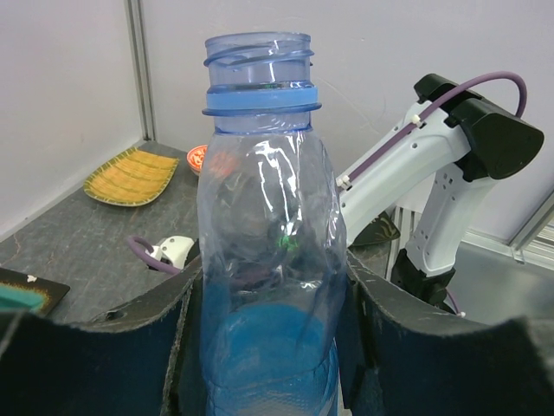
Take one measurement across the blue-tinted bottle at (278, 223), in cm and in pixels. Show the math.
Physical size ≈ 4.2 cm
Endpoints: (198, 225), (344, 223)
Size in pixels = √((344 - 198)² + (225 - 223)²) = 146 px
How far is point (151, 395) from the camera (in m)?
0.065
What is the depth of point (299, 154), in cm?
8.8
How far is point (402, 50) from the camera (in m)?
0.669
